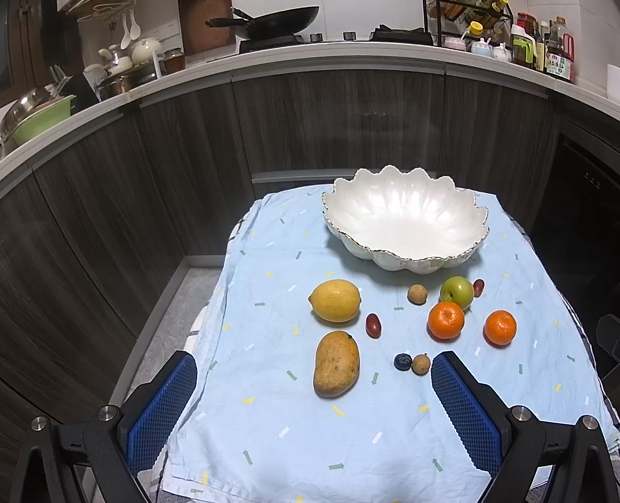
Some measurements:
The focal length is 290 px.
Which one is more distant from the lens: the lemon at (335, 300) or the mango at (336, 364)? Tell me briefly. the lemon
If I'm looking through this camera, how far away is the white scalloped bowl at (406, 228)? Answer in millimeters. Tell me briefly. About 492 mm from the camera.
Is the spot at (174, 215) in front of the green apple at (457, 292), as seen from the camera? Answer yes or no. No
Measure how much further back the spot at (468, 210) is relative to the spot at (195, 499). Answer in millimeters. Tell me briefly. Around 273 mm deeper.
